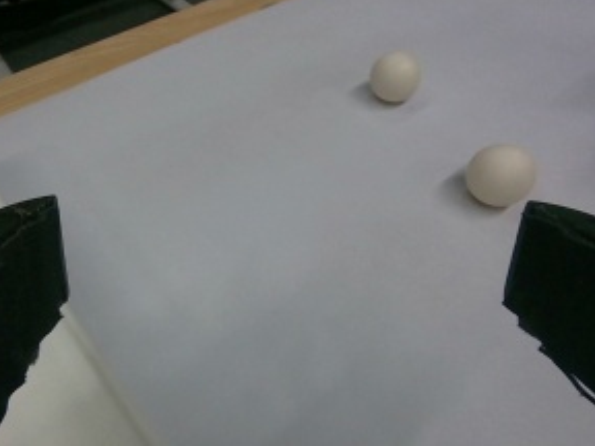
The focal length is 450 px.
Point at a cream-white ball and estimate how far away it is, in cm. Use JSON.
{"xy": [500, 170], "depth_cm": 27.2}
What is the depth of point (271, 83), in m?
0.400
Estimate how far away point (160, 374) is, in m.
0.228
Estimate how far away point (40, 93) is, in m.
0.439
